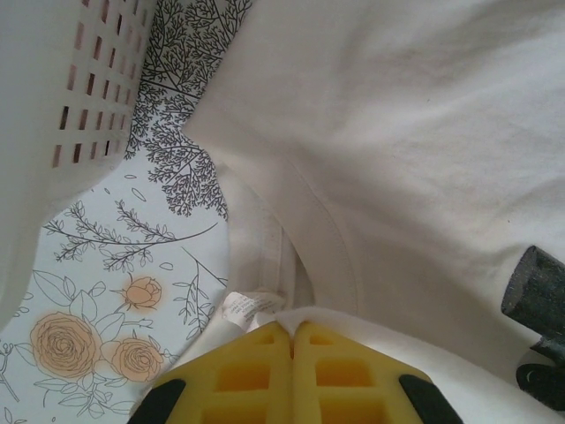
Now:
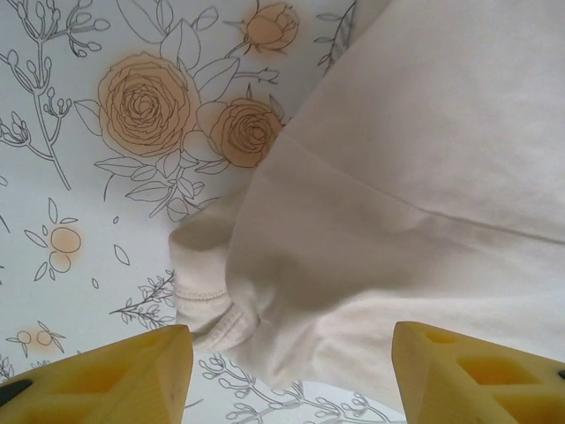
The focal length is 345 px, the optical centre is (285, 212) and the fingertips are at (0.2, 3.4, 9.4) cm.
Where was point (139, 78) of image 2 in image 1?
[57, 328]
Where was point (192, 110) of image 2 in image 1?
[97, 347]
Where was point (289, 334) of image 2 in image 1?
out of view
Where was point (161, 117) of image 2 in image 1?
[76, 352]
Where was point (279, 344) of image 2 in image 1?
out of view
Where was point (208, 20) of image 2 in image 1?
[99, 290]
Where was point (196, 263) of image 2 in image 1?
out of view
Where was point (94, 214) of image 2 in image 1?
[37, 416]
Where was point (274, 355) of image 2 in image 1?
out of view
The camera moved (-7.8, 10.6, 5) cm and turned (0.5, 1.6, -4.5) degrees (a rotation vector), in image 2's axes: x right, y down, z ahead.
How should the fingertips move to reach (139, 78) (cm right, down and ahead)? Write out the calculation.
Match in image 1: (57, 328)
Lens distortion: small
Without the rotation = (57, 328) rotated by (-0.5, -1.6, 4.5) degrees = (33, 315)
Disparity in y = 315 - 78 = 237 px
Pixels from centre = 315 - 212 = 103 px
Depth = (focal length * move down - pixels from centre * move ahead) / disparity = (345 * 10.6 - 103 * 5) / 237 = (3657 - 515) / 237 = 3142 / 237 = 13.3 cm
Right of the camera = (x - centre x) * depth / focal length = (139 - 285) * 13.3 / 345 = -5.6 cm
Down from the camera = (y - centre y) * depth / focal length = (78 - 212) * 13.3 / 345 = -5.2 cm
Offset = (right, down, depth) - fingertips = (-5.6, -5.2, 13.3) - (0.2, 3.4, 9.4) = (-5.8, -8.6, 3.9) cm
Between the fingers? no
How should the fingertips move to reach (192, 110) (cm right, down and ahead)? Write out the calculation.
Match in image 1: (97, 347)
Lens distortion: small
Without the rotation = (97, 347) rotated by (-0.5, -1.6, 4.5) degrees = (73, 337)
Disparity in y = 337 - 110 = 227 px
Pixels from centre = 337 - 212 = 125 px
Depth = (focal length * move down - pixels from centre * move ahead) / disparity = (345 * 10.6 - 125 * 5) / 227 = (3657 - 625) / 227 = 3032 / 227 = 13.4 cm
Right of the camera = (x - centre x) * depth / focal length = (192 - 285) * 13.4 / 345 = -3.6 cm
Down from the camera = (y - centre y) * depth / focal length = (110 - 212) * 13.4 / 345 = -4.0 cm
Offset = (right, down, depth) - fingertips = (-3.6, -4.0, 13.4) - (0.2, 3.4, 9.4) = (-3.8, -7.4, 4.0) cm
Between the fingers? no
